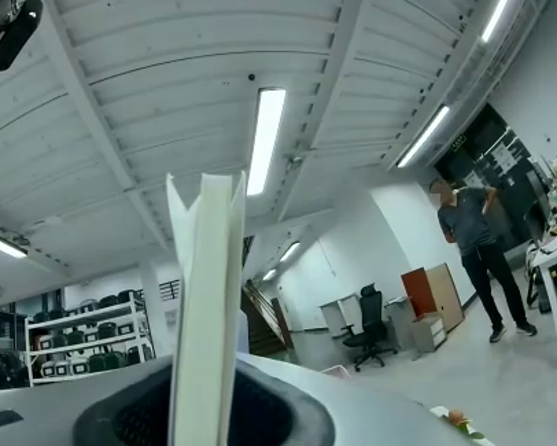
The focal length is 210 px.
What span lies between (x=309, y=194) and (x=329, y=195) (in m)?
0.59

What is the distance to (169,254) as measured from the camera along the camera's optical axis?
9.973 ft

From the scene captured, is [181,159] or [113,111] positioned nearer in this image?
[113,111]

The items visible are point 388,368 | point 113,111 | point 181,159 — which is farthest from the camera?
point 388,368

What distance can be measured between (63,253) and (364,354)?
15.999ft

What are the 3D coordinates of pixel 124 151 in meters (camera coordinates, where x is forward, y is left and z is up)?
(1.519, 1.350, 0.712)

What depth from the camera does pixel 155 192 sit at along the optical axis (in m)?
2.15

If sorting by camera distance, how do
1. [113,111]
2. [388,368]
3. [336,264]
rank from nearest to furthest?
[113,111], [388,368], [336,264]

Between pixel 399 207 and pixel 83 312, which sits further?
pixel 399 207

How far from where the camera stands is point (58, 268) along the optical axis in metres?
2.09

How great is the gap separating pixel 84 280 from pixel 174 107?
10.996ft

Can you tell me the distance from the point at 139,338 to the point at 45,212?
1968mm

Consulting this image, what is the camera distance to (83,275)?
7.899ft

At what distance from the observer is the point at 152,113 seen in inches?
55.50

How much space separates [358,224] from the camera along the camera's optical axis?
12.246 feet

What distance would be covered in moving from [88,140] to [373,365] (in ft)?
13.71

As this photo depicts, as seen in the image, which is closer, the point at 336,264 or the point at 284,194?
the point at 284,194

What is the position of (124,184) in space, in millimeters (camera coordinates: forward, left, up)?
(1598, 1418, 414)

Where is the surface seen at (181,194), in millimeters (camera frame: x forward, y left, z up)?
(2391, 1177, 387)

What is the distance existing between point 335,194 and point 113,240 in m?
3.95

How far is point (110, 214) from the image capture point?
2.02 meters

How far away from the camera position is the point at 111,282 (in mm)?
3889

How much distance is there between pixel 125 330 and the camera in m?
2.07
